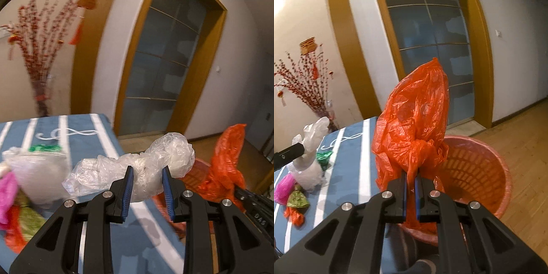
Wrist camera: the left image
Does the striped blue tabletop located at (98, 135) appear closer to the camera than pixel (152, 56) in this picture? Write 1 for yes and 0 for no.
1
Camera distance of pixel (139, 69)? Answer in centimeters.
About 120.5 cm from the camera.
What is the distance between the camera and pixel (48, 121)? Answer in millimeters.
About 406 mm from the camera.
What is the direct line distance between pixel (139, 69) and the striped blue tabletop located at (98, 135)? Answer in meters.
roughly 1.061 m
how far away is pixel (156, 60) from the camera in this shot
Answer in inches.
Looks like 47.8 in.
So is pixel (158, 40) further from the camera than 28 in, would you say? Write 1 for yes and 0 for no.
1
